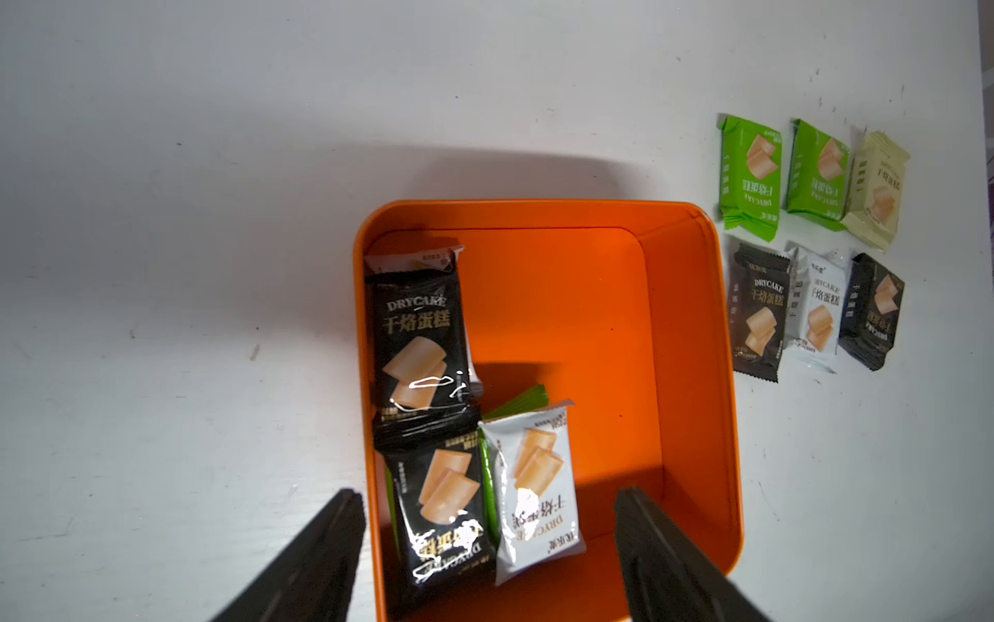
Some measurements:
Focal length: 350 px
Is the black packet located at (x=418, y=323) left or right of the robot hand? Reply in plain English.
left
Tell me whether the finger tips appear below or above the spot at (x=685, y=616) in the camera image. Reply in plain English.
In the camera image, the finger tips are above the spot at (x=685, y=616).
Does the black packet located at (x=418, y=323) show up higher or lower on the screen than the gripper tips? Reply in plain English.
In the picture, the black packet located at (x=418, y=323) appears higher than the gripper tips.
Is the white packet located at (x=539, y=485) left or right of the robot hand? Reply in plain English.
right
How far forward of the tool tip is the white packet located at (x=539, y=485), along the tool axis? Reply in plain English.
Looks like 0.058m.
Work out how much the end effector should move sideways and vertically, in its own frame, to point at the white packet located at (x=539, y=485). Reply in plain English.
The gripper should go 0.025m right and 0.071m down.
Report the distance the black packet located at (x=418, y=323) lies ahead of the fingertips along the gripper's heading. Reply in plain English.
Something like 0.080m.
